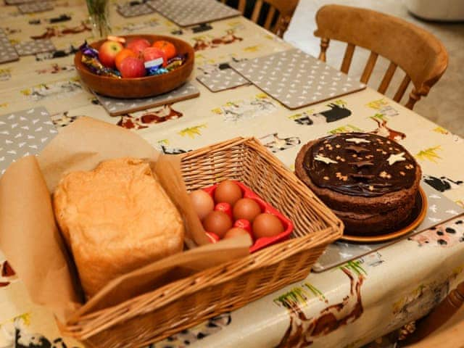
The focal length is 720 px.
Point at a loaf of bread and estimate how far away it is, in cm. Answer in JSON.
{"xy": [115, 220], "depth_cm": 88.1}
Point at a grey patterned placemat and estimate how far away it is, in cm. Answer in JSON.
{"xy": [296, 77], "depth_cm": 138.6}
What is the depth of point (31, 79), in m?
1.406
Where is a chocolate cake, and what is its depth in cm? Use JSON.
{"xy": [362, 179], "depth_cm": 97.8}
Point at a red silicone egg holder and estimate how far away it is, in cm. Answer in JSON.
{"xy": [264, 209], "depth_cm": 98.7}
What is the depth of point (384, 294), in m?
0.964
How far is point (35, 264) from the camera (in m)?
0.857
